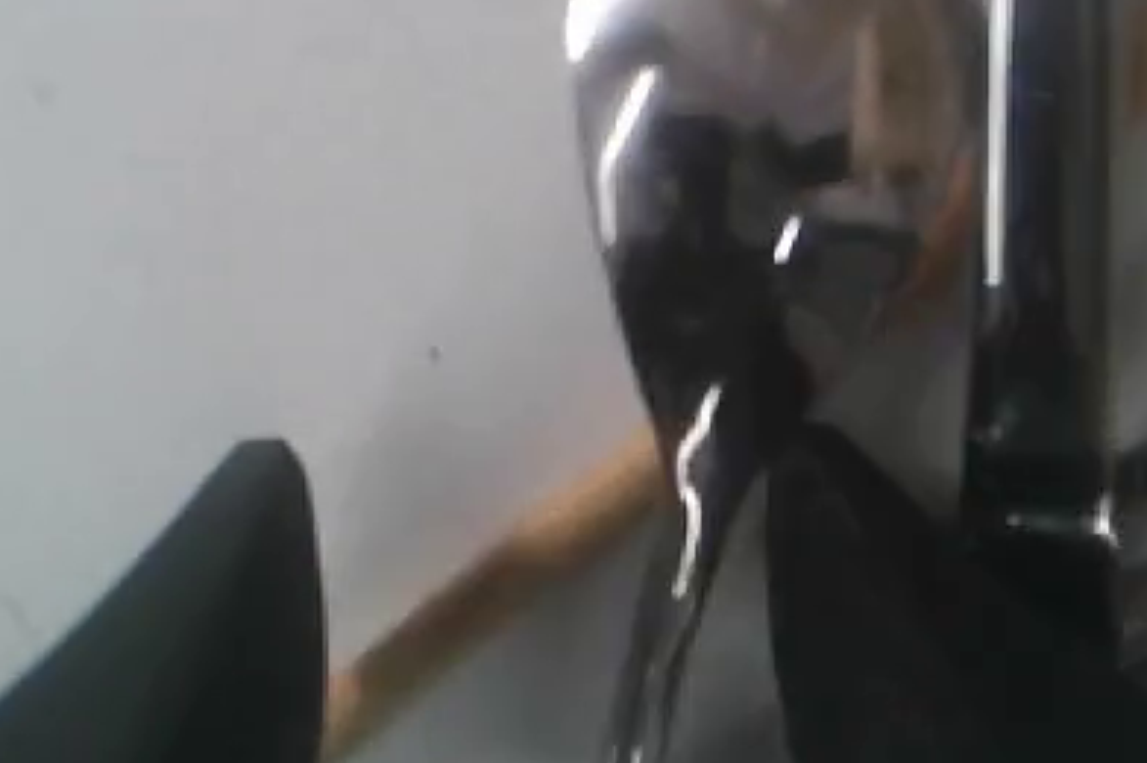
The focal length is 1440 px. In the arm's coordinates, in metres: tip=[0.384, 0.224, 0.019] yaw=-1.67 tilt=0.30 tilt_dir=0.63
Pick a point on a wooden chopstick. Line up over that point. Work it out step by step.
Wooden chopstick: pixel (514, 579)
Going straight down, the gripper lands at: (523, 577)
Gap right in the image ~ -0.001 m
Gap up in the image ~ 0.000 m
Image right, in the arm's axes = (cos(yaw), sin(yaw)) = (cos(-1.67), sin(-1.67)) = (-0.099, -0.995)
Image up, in the arm's axes = (-sin(yaw), cos(yaw)) = (0.995, -0.099)
Move = gap right * image right + gap up * image up = -0.001 * (-0.099, -0.995) + 0.000 * (0.995, -0.099) = (0.000, 0.001) m
Goal = tip + move = (0.384, 0.224) + (0.000, 0.001) = (0.384, 0.225) m
Length of the move = sqrt(0.000**2 + 0.001**2) = 0.001 m
Lined up before the move (within 0.02 m)? 0.001 < 0.02, so yes
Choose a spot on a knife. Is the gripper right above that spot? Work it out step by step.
Knife: pixel (1042, 36)
Going straight down, the gripper lands at: (523, 577)
Gap right in the image ~ 0.040 m
Gap up in the image ~ 0.049 m
Image right, in the arm's axes = (cos(yaw), sin(yaw)) = (cos(-1.67), sin(-1.67)) = (-0.099, -0.995)
Image up, in the arm's axes = (-sin(yaw), cos(yaw)) = (0.995, -0.099)
Move = gap right * image right + gap up * image up = 0.040 * (-0.099, -0.995) + 0.049 * (0.995, -0.099) = (0.045, -0.045) m
Goal = tip + move = (0.384, 0.224) + (0.045, -0.045) = (0.429, 0.179) m
Length of the move = sqrt(0.045**2 + (-0.045)**2) = 0.064 m
Lined up (within 0.02 m)? 0.064 >= 0.02, so no
